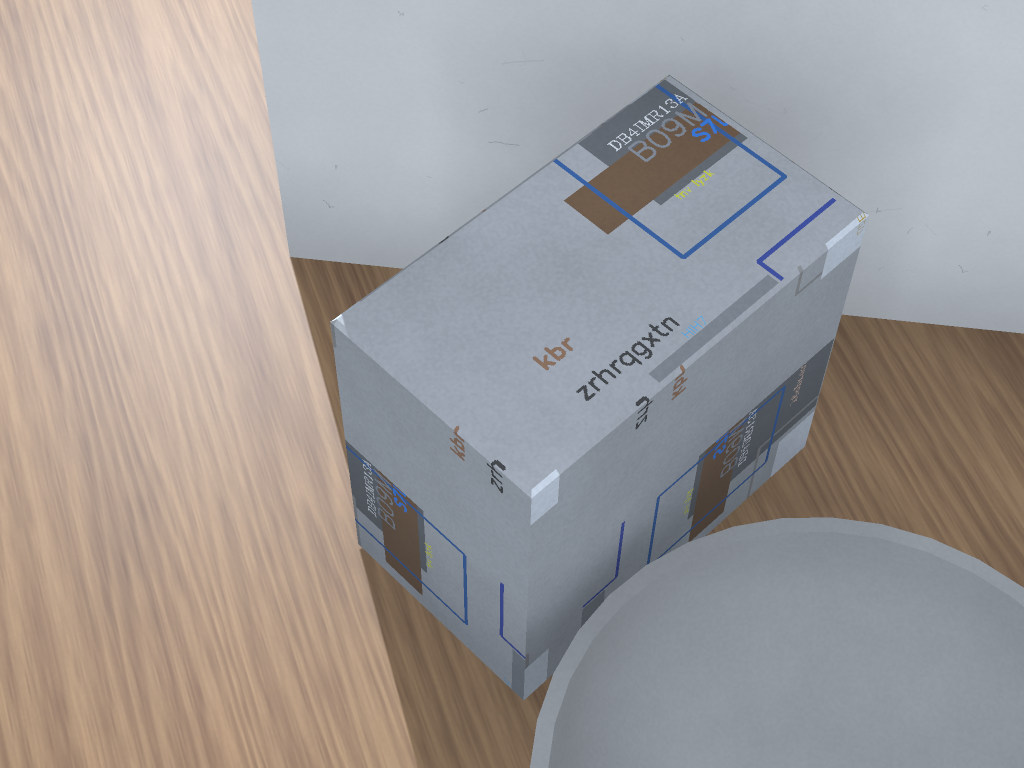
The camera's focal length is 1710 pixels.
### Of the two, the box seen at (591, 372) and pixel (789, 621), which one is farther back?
pixel (789, 621)

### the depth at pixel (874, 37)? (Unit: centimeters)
30.6

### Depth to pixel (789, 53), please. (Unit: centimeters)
31.2

